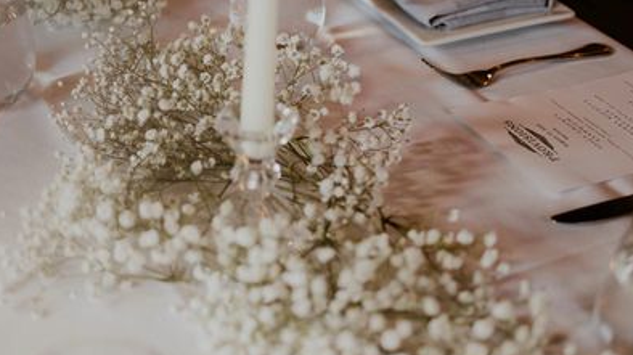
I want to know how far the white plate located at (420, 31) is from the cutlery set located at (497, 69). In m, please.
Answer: 0.08 m
